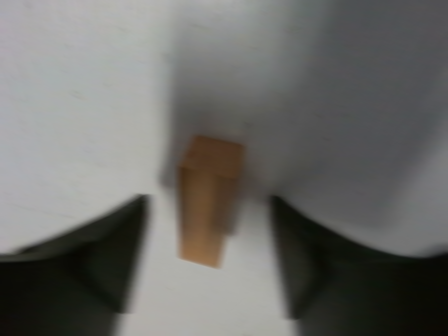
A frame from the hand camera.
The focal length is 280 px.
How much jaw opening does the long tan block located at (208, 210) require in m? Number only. 0.025
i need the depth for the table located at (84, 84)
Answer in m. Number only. 0.132
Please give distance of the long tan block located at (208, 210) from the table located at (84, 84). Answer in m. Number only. 0.085
